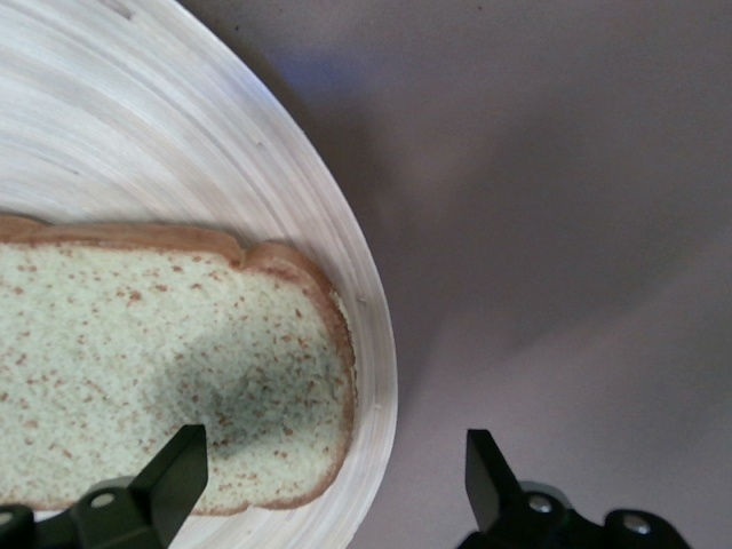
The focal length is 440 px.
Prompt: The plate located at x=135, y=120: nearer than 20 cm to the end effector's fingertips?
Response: yes

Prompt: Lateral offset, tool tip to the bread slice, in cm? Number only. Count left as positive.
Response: 6.1

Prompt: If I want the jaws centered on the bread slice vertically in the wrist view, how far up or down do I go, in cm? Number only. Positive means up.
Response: 4.5

